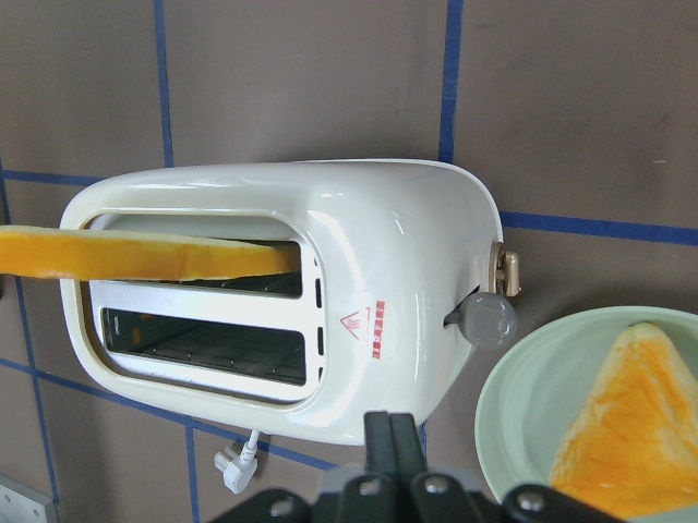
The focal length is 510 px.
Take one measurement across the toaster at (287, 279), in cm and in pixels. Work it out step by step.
Physical span ≈ 12.7 cm
Edge pixels: (287, 163), (287, 435)
Span in pixels = 435 - 163 = 272 px
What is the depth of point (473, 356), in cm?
37.2
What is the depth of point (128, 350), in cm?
29.7
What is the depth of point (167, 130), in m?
0.437
